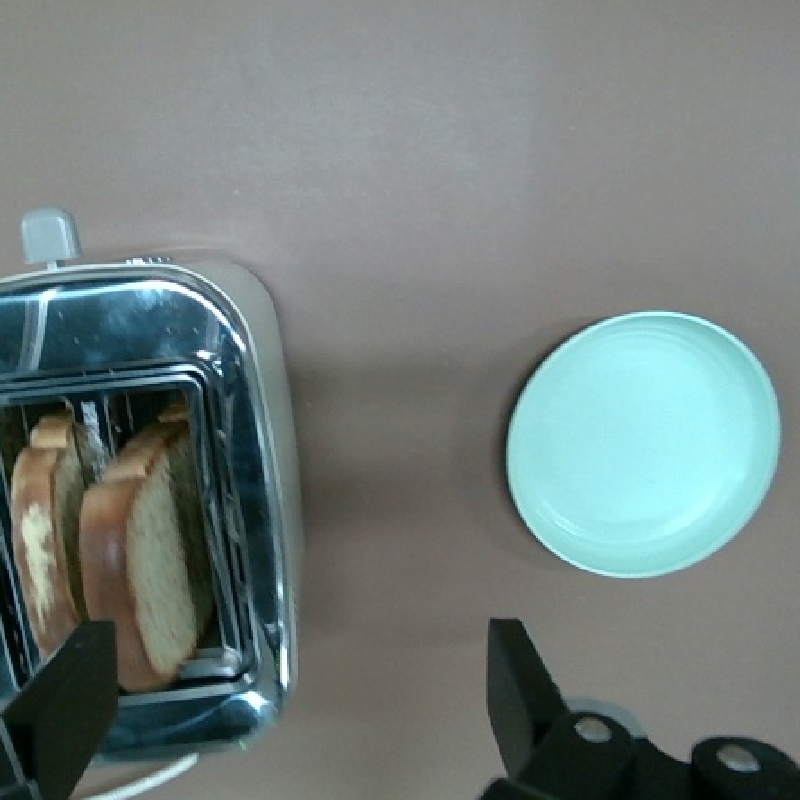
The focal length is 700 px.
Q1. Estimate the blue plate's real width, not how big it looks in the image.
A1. About 198 mm across.

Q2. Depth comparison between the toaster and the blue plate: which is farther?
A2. The blue plate, it's more distant.

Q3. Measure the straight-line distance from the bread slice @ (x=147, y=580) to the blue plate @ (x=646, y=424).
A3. Roughly 376 mm.

